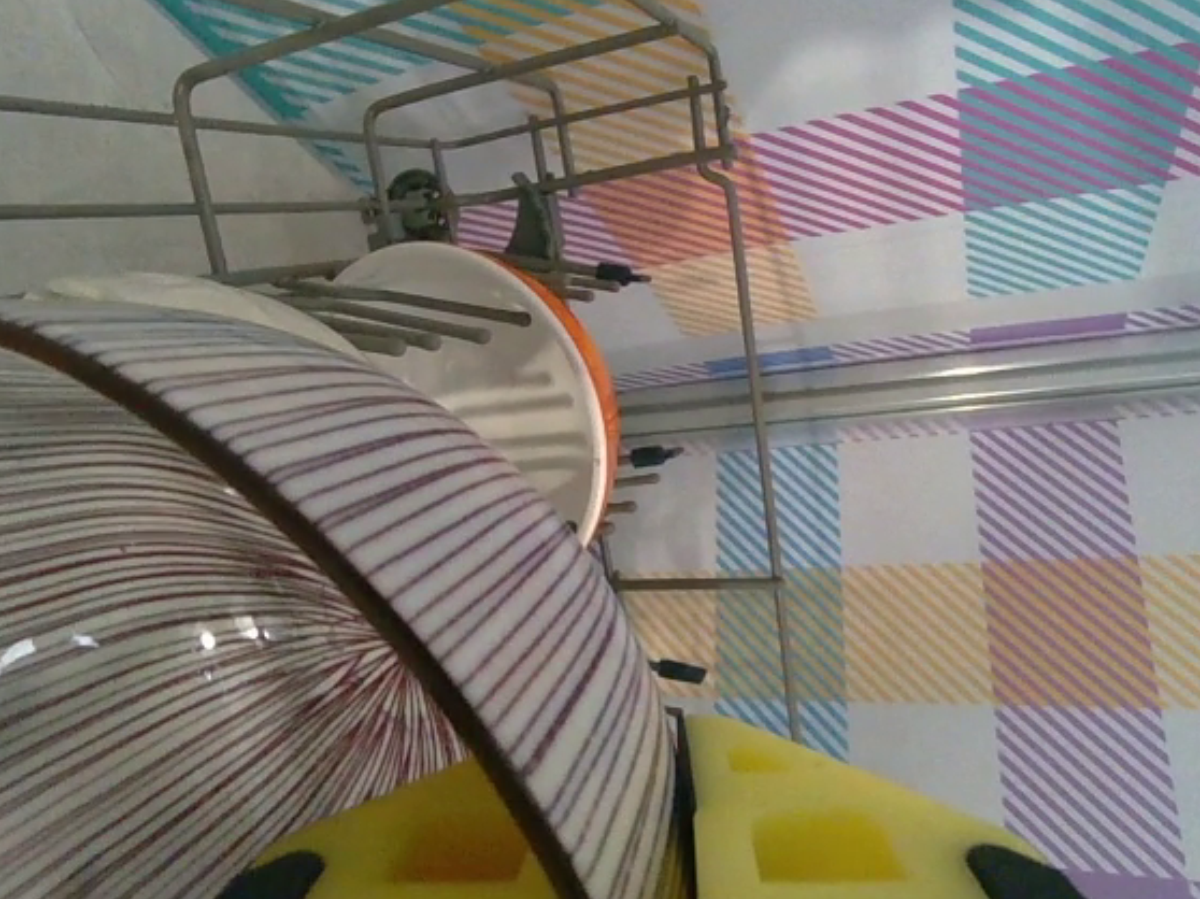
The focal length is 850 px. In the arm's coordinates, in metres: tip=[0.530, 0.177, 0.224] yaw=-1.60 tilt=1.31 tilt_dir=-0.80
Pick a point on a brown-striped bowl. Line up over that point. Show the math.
Brown-striped bowl: at (272, 635)
Where the gripper would land: (161, 752)
Offset right in the picture ≈ 0.011 m
Offset up in the picture ≈ 0.016 m
Picture right, in the arm's axes = (cos(yaw), sin(yaw)) = (cos(-1.60), sin(-1.60)) = (-0.029, -1.000)
Picture up, in the arm's axes = (-sin(yaw), cos(yaw)) = (1.000, -0.029)
Move = offset right × picture right + offset up × picture up = 0.011 × (-0.029, -1.000) + 0.016 × (1.000, -0.029) = (0.016, -0.011) m
Goal = tip + move = (0.530, 0.177) + (0.016, -0.011) = (0.546, 0.166) m
Distance to move = √(0.016² + (-0.011)²) = 0.019 m
Lined up already (within 0.02 m)? 0.019 < 0.02, so yes
